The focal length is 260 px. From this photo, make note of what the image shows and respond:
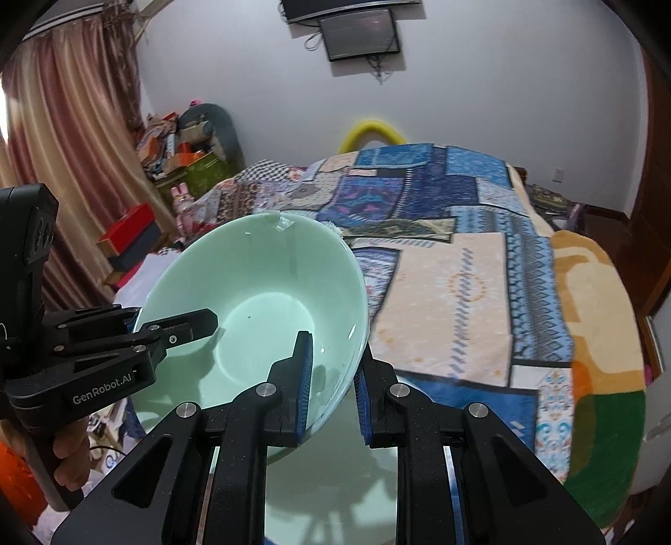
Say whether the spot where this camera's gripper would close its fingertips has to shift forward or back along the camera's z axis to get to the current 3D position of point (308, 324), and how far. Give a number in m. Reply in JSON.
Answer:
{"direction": "forward", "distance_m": 0.024}

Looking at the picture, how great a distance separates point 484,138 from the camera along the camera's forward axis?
1153 mm

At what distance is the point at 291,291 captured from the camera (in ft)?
0.542

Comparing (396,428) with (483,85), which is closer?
(396,428)

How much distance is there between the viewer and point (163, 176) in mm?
1342

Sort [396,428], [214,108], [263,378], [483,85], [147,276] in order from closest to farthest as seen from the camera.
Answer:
[396,428]
[263,378]
[147,276]
[483,85]
[214,108]

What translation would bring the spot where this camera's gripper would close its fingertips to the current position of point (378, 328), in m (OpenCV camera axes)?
(0.057, 0.021, 0.162)

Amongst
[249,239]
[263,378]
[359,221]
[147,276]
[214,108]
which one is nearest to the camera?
[263,378]

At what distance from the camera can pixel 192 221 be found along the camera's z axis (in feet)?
3.192

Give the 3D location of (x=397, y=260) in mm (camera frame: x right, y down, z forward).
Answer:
(102, -27, 371)

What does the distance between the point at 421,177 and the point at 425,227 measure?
0.237m

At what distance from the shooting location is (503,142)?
3.671 feet

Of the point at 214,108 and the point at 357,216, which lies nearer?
the point at 357,216

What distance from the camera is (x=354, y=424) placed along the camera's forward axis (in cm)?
21.7

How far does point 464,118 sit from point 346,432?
157.9cm

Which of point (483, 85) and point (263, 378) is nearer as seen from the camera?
point (263, 378)

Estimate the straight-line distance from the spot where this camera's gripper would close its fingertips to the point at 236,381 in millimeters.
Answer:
65

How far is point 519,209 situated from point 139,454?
65.8cm

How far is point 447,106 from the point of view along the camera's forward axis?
1.102 metres

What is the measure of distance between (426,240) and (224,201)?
878mm

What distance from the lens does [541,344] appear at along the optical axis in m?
0.215

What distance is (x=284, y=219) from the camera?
0.506 feet

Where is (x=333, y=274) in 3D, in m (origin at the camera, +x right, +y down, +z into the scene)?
(0.003, -0.002, 0.135)

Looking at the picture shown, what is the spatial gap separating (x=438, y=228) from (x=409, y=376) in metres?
0.347

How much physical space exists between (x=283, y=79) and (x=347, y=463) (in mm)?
1727

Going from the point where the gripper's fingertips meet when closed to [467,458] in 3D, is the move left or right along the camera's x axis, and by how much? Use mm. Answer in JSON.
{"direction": "right", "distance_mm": 39}

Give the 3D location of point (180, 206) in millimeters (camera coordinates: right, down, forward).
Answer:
(-628, -308, 942)
